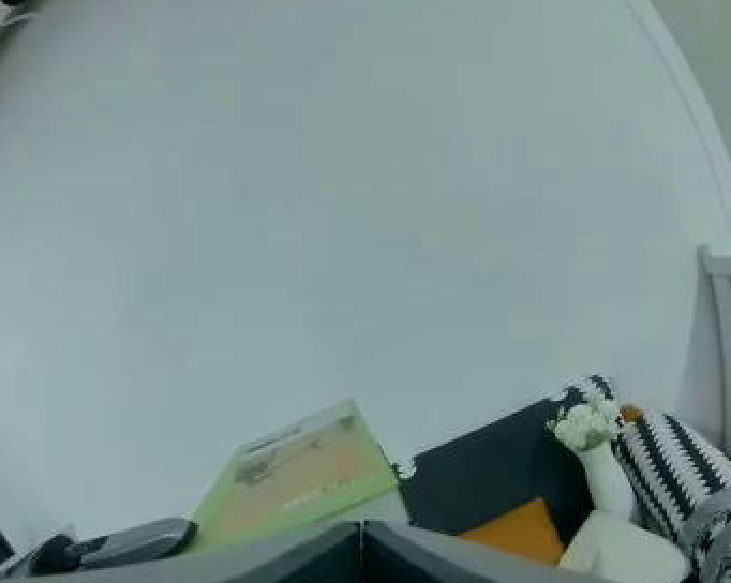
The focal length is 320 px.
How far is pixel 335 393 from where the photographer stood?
2.424 ft

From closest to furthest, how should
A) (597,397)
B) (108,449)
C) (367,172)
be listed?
(597,397)
(367,172)
(108,449)

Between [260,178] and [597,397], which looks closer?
[597,397]

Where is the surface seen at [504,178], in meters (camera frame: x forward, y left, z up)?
(0.668, -0.291, 0.248)

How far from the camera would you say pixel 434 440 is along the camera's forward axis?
0.699 meters

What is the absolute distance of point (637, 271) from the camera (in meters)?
0.617

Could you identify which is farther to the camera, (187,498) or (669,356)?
(187,498)

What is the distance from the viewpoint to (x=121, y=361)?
84.6cm

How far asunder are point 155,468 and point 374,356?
0.833 metres

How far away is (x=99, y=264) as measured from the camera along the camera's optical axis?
0.842m

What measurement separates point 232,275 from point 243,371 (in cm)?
24.2

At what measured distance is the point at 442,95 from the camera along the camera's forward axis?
2.246 ft

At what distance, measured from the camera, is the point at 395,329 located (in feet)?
2.336

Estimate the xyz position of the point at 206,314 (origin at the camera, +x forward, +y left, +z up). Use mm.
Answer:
(788, 405, -46)

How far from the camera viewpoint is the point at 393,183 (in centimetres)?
70.7

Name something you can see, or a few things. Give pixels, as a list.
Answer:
- book [294, 466]

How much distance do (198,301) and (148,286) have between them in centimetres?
17.4

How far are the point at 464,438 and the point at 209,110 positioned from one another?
1.009m
